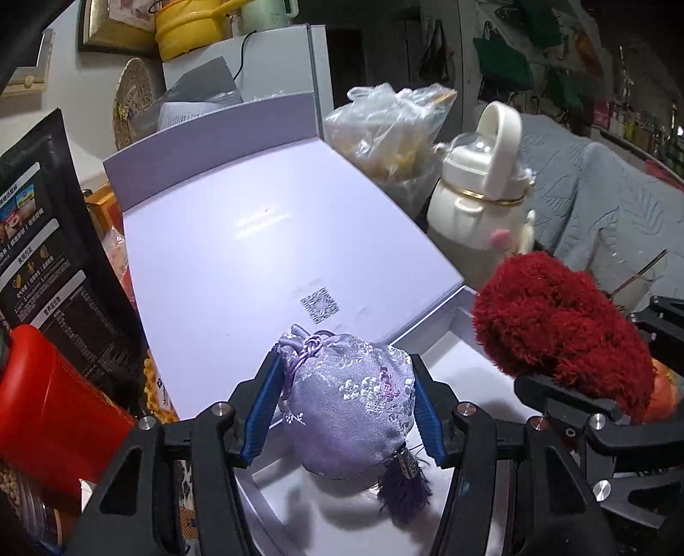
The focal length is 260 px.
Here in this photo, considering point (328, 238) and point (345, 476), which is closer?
point (345, 476)

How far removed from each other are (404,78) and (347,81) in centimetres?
91.6

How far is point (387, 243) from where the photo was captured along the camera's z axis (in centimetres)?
19.8

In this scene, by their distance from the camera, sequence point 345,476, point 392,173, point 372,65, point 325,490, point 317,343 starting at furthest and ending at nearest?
point 372,65, point 392,173, point 325,490, point 317,343, point 345,476

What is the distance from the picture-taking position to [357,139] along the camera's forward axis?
24.5cm

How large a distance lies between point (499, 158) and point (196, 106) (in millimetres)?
355

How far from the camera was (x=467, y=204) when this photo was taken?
0.186m

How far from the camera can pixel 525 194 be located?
0.582 ft

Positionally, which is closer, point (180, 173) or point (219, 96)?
point (180, 173)

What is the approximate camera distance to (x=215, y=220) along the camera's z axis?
0.182 meters

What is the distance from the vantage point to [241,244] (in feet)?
0.579

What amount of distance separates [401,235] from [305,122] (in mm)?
164

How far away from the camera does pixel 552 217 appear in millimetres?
460

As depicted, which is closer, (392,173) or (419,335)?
(419,335)

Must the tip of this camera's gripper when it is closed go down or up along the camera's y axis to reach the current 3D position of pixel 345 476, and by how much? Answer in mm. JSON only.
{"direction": "down", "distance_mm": 40}

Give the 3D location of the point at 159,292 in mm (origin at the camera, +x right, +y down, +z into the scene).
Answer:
(-124, 2, 148)

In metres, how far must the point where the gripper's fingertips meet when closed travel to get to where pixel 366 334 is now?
0.036

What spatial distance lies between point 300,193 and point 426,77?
2079 millimetres

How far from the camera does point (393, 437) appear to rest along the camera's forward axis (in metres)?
0.086

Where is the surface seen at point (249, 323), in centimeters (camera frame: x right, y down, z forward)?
(-5.6, 2.1, 15.2)

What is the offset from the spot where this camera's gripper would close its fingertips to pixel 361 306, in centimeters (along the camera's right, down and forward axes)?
(1.4, -2.3, 3.9)

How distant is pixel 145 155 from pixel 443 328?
304 millimetres

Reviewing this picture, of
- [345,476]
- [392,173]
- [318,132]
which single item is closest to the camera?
[345,476]

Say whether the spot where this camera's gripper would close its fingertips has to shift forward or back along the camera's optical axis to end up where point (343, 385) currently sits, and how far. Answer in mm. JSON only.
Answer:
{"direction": "back", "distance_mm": 37}

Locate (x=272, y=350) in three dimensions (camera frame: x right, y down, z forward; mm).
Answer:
(-31, 28, 115)

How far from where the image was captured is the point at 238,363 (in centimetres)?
14.0

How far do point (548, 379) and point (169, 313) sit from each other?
20.8 cm
